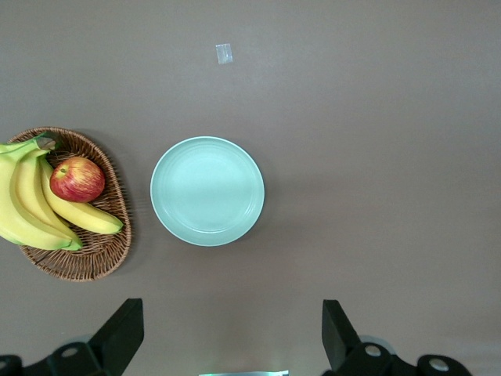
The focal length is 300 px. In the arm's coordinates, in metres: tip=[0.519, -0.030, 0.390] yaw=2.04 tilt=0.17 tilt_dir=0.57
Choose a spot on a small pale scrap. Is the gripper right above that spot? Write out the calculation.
Small pale scrap: at (225, 53)
Where the gripper would land: (242, 169)
Error right in the image ~ -0.024 m
Error up in the image ~ 0.195 m
Image right, in the arm's axes = (cos(yaw), sin(yaw)) = (cos(2.04), sin(2.04)) = (-0.452, 0.892)
Image up, in the arm's axes = (-sin(yaw), cos(yaw)) = (-0.892, -0.452)
Move = error right * image right + error up * image up = -0.024 * (-0.452, 0.892) + 0.195 * (-0.892, -0.452) = (-0.163, -0.110) m
Goal = tip + move = (0.519, -0.030) + (-0.163, -0.110) = (0.356, -0.140) m
Length of the move = sqrt((-0.163)**2 + (-0.110)**2) = 0.197 m
Lined up (within 0.02 m)? 0.197 >= 0.02, so no
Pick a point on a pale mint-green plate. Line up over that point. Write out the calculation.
Pale mint-green plate: at (207, 190)
Where the gripper would land: (242, 169)
Error right in the image ~ -0.065 m
Error up in the image ~ -0.037 m
Image right, in the arm's axes = (cos(yaw), sin(yaw)) = (cos(2.04), sin(2.04)) = (-0.452, 0.892)
Image up, in the arm's axes = (-sin(yaw), cos(yaw)) = (-0.892, -0.452)
Move = error right * image right + error up * image up = -0.065 * (-0.452, 0.892) + (-0.037) * (-0.892, -0.452) = (0.062, -0.041) m
Goal = tip + move = (0.519, -0.030) + (0.062, -0.041) = (0.581, -0.071) m
Length of the move = sqrt(0.062**2 + (-0.041)**2) = 0.074 m
Lined up already (within 0.02 m)? 0.074 >= 0.02, so no
